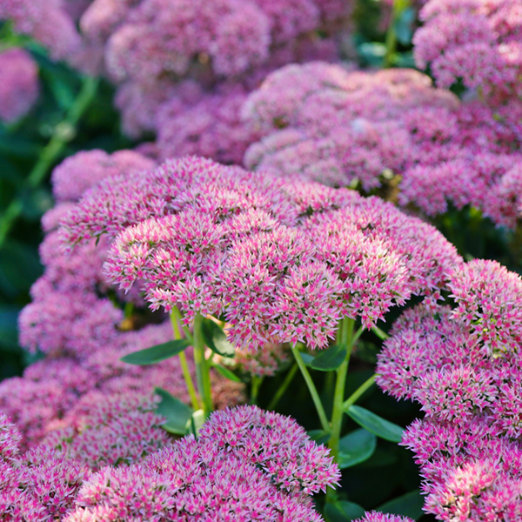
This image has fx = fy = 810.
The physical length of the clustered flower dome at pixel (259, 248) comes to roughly 14.0 centimeters.
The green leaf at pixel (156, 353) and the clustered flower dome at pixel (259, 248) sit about 7.4 centimeters from each other.
